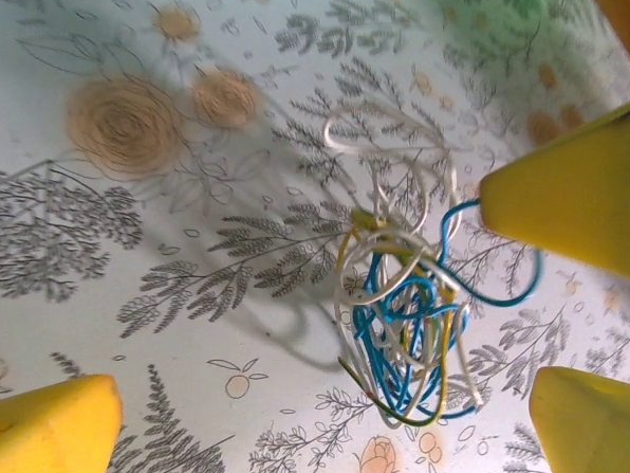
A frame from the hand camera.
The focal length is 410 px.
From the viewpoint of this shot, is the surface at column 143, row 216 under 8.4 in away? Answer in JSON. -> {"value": true}
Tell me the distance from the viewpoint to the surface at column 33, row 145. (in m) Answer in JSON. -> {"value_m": 0.138}
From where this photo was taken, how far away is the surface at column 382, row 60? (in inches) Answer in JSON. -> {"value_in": 8.9}
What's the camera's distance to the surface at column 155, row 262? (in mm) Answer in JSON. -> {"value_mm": 145}
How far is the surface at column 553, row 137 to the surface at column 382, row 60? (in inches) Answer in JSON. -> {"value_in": 5.6}
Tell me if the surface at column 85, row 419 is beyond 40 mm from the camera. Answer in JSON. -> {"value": true}
